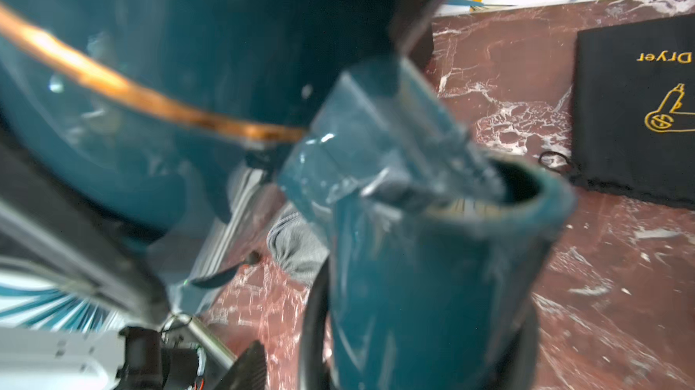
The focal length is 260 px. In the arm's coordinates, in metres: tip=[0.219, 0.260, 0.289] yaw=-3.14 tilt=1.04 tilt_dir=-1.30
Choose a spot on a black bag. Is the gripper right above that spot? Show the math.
Black bag: at (648, 134)
Where the gripper would land: (438, 363)
Gap right in the picture ≈ 0.274 m
Gap up in the picture ≈ 0.221 m
Picture right, in the arm's axes = (cos(yaw), sin(yaw)) = (cos(-3.14), sin(-3.14)) = (-1.000, -0.002)
Picture up, in the arm's axes = (-sin(yaw), cos(yaw)) = (0.002, -1.000)
Move = gap right × picture right + gap up × picture up = 0.274 × (-1.000, -0.002) + 0.221 × (0.002, -1.000) = (-0.274, -0.222) m
Target = tip + move = (0.219, 0.260) + (-0.274, -0.222) = (-0.055, 0.038) m
Distance to move = √((-0.274)² + (-0.222)²) = 0.353 m
Lined up (within 0.02 m)? 0.353 ≥ 0.02, so no
